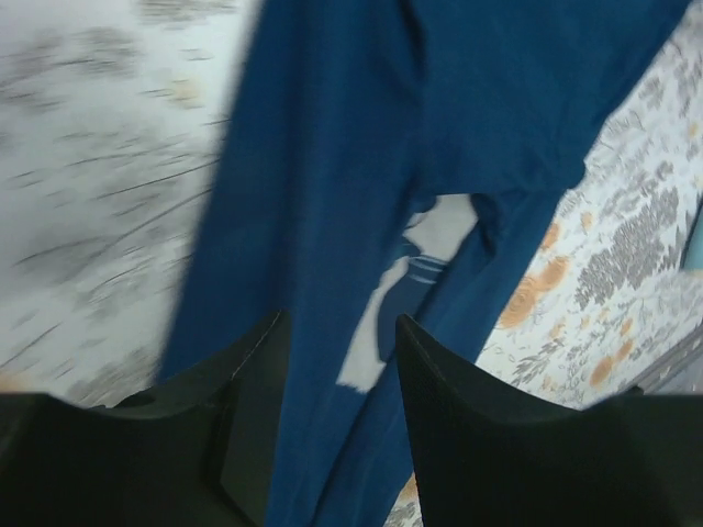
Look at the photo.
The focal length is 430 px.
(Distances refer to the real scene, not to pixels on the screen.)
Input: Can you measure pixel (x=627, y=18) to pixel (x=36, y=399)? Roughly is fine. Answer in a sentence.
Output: As the crow flies, pixel (x=627, y=18) to pixel (x=36, y=399) is 14 inches.
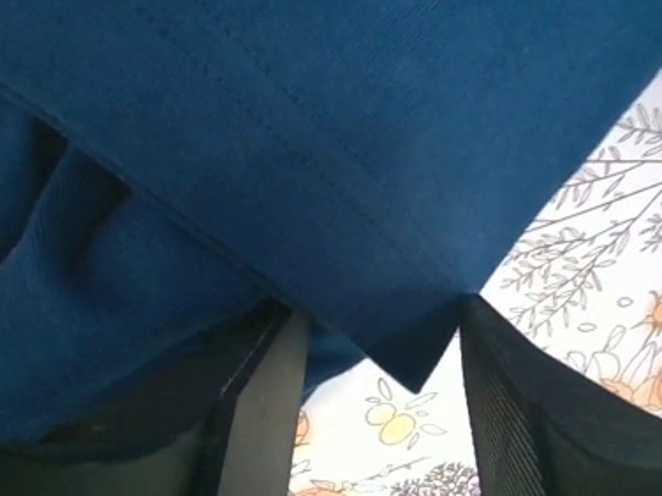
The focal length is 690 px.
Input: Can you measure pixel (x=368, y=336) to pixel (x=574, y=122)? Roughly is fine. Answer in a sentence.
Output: As the crow flies, pixel (x=368, y=336) to pixel (x=574, y=122) is 2 inches.
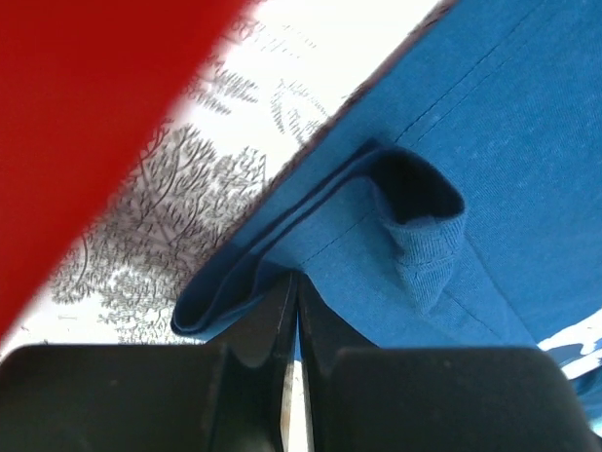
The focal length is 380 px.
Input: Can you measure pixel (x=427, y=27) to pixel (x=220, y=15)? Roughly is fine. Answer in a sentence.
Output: As the crow flies, pixel (x=427, y=27) to pixel (x=220, y=15) is 2 inches.
